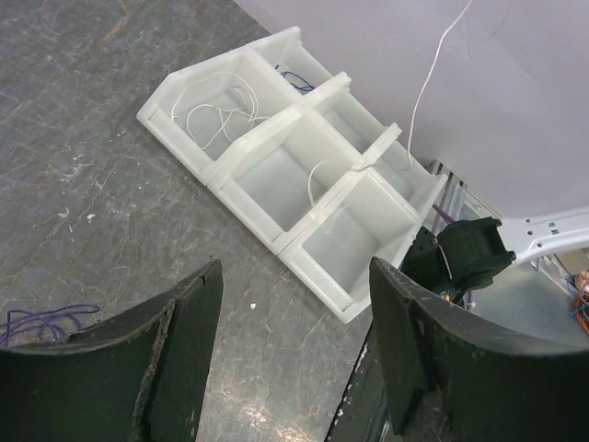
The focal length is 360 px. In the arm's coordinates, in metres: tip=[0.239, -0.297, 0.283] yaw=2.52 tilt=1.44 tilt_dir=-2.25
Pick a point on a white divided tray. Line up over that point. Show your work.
White divided tray: at (272, 131)
Going straight down, the gripper lands at: (179, 374)
Error right in the image ≈ 0.054 m
Error up in the image ≈ 0.281 m
Image right, in the arm's axes = (cos(yaw), sin(yaw)) = (cos(2.52), sin(2.52)) = (-0.813, 0.582)
Image up, in the arm's axes = (-sin(yaw), cos(yaw)) = (-0.582, -0.813)
Move = error right * image right + error up * image up = 0.054 * (-0.813, 0.582) + 0.281 * (-0.582, -0.813) = (-0.207, -0.197) m
Goal = tip + move = (0.239, -0.297) + (-0.207, -0.197) = (0.032, -0.494) m
Distance to move = sqrt((-0.207)^2 + (-0.197)^2) = 0.286 m
Lined up before moving (within 0.02 m)? 0.286 >= 0.02, so no
